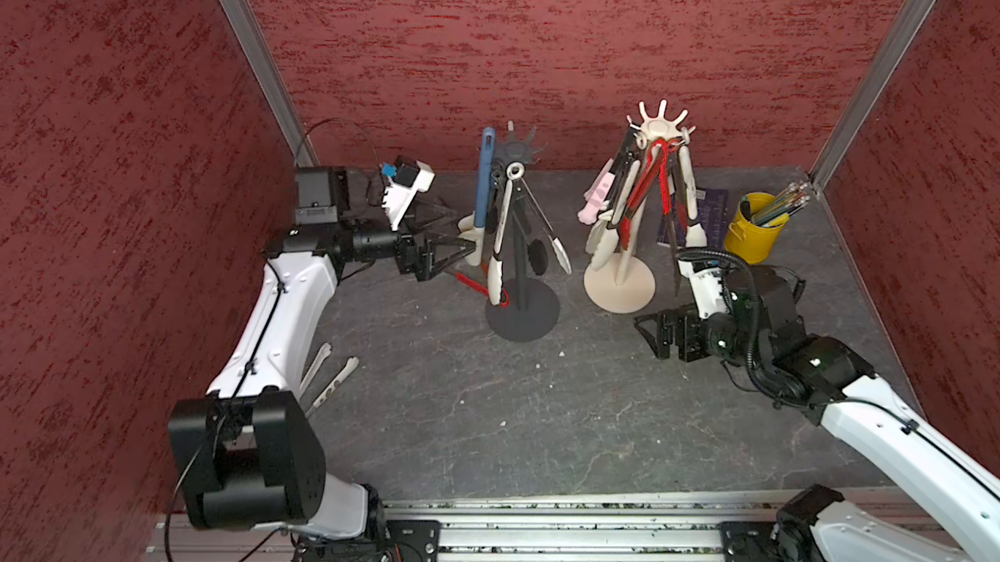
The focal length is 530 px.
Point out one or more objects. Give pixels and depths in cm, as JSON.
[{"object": "scalloped steel serving tongs", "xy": [604, 234], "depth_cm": 82.2}, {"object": "small red silicone tongs", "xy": [662, 145], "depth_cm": 70.4}, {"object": "red looped long steel tongs", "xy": [668, 148], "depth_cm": 72.3}, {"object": "pink handled tweezers tongs", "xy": [596, 199], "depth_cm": 80.0}, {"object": "cream utensil rack stand", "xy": [619, 284], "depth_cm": 103.8}, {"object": "purple book", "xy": [713, 207], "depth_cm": 116.0}]
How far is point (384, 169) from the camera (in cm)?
66.6
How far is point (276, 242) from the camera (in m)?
0.59
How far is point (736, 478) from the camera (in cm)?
82.2
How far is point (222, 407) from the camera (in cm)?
43.6
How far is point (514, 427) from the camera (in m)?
0.87
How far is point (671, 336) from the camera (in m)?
0.70
